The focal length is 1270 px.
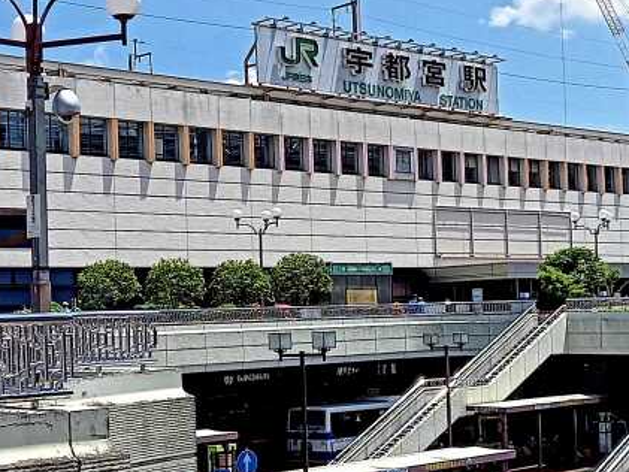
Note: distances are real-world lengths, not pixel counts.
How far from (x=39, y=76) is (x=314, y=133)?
53288 mm

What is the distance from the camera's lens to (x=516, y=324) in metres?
54.7

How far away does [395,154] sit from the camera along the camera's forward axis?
236ft

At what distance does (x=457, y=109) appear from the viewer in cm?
7660

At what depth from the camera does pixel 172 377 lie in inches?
355

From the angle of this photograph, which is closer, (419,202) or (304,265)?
(304,265)

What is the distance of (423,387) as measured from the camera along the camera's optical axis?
4948cm

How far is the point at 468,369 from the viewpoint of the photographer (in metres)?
51.5

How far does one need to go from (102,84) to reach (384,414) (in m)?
22.2

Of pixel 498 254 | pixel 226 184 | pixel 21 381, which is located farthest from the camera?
pixel 498 254

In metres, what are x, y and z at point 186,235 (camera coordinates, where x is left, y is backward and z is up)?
(6.32, -62.67, 0.04)

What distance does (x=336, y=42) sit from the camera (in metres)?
71.0

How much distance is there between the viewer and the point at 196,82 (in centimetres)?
6604

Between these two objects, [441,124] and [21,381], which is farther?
[441,124]

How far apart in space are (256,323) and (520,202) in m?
33.8

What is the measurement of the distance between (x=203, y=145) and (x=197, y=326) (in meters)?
19.8

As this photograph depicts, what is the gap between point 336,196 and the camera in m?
68.8

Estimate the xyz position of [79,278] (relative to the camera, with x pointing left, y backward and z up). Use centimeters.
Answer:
(1013, -5522, -184)

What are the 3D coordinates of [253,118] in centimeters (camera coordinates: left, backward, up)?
(316, -6567, 607)

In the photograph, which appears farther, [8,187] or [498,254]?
[498,254]

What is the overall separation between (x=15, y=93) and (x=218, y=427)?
1793cm

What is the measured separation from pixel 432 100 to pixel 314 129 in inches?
409

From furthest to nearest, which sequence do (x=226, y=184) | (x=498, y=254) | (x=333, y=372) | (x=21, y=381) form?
(x=498, y=254) > (x=226, y=184) > (x=333, y=372) > (x=21, y=381)
